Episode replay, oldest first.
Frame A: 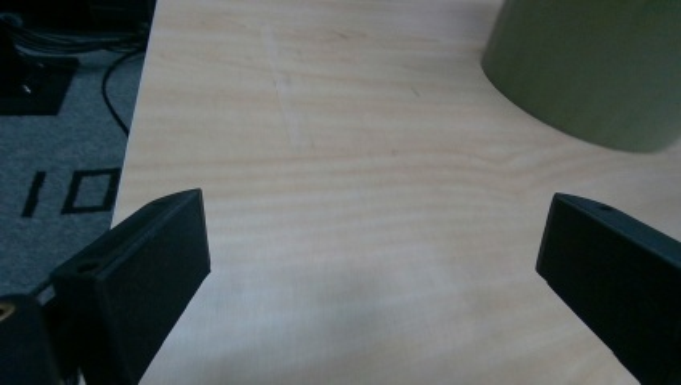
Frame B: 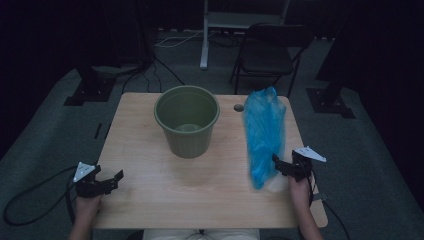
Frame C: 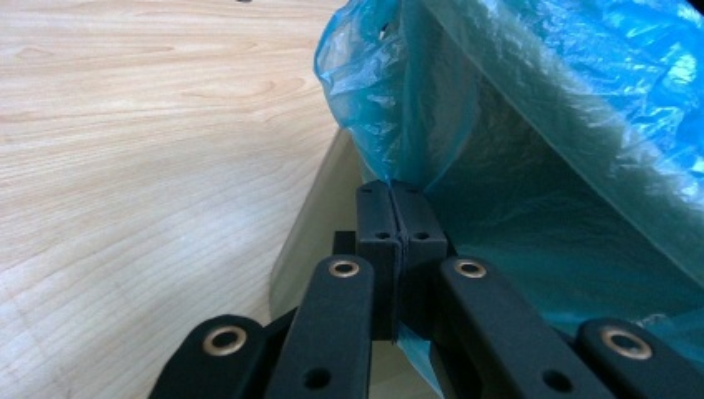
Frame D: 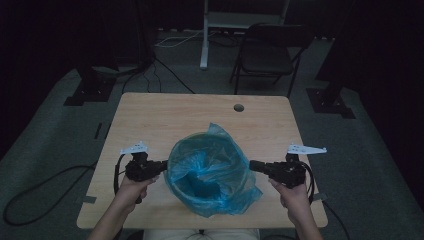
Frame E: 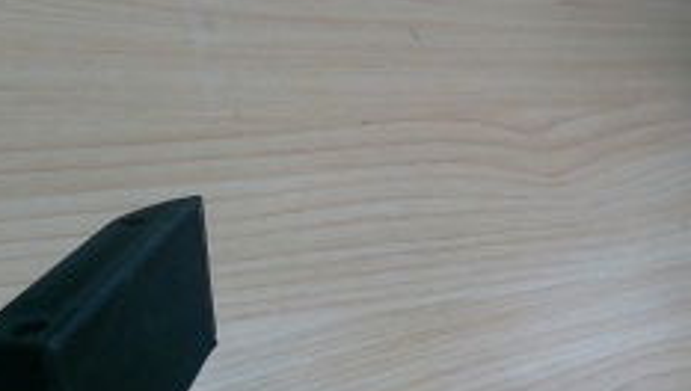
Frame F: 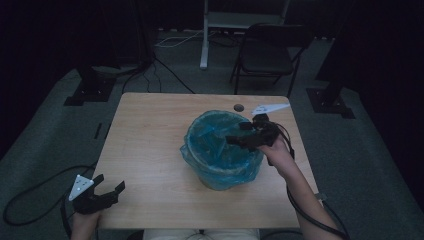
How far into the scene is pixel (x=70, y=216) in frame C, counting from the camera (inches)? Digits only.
7.8
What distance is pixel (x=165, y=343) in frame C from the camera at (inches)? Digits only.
7.2
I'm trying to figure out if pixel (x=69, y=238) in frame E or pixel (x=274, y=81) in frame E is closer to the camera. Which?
pixel (x=69, y=238) in frame E
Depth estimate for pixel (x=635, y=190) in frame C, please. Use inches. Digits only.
2.8
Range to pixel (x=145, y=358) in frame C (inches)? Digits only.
6.9
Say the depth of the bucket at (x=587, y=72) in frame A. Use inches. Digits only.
8.7
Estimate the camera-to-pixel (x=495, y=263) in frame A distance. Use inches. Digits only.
6.2
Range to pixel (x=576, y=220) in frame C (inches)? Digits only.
3.4
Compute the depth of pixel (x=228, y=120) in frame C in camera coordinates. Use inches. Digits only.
11.9
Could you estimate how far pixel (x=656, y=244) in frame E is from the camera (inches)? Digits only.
8.2
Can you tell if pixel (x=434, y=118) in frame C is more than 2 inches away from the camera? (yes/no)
yes
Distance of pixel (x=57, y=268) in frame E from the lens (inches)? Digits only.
3.1
